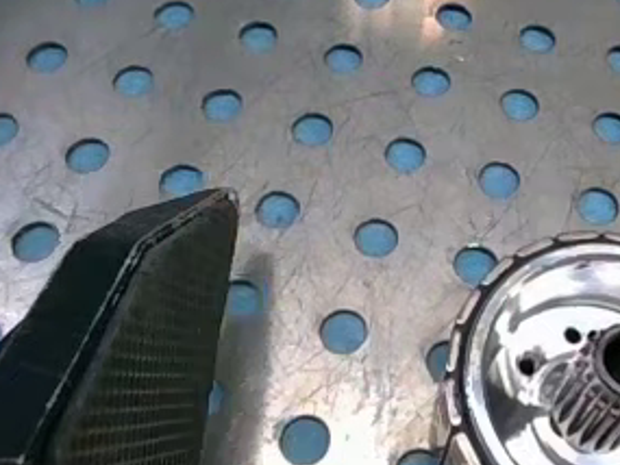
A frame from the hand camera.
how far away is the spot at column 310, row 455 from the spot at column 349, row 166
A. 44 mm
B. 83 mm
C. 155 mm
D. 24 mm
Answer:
A
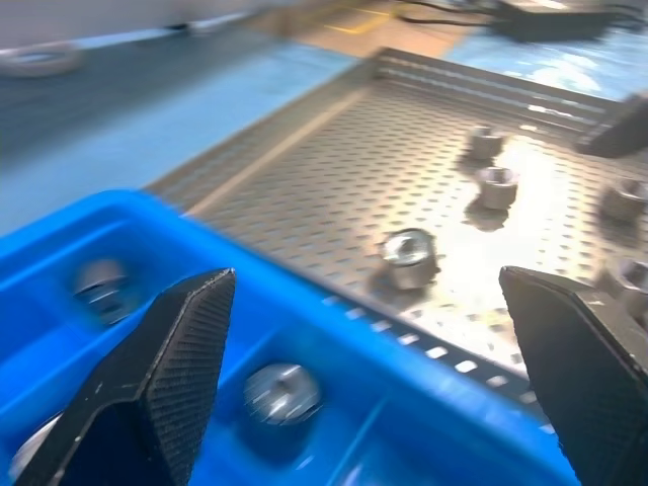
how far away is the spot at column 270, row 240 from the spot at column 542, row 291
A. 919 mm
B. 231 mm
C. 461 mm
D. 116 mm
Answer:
B
